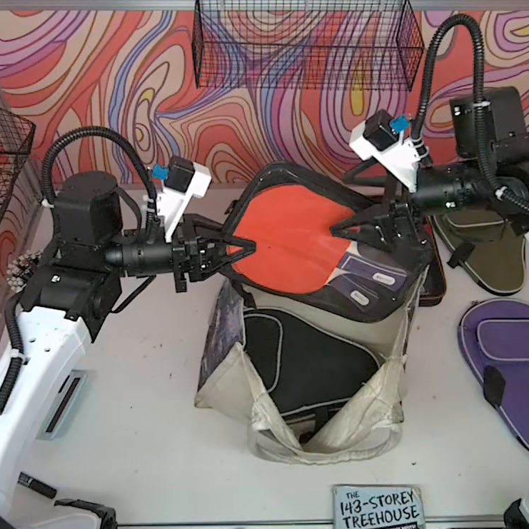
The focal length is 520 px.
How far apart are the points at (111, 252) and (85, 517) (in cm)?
32.5
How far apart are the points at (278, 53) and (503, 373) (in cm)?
72.0
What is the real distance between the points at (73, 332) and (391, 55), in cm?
71.4
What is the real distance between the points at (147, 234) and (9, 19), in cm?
60.7
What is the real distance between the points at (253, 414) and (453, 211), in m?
0.335
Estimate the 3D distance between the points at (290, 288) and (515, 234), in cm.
28.8
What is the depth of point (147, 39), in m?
0.988
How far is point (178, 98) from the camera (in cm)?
108.8
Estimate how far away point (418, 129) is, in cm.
55.2
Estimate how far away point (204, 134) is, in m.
1.156
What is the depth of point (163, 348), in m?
0.967
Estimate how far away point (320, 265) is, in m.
0.670
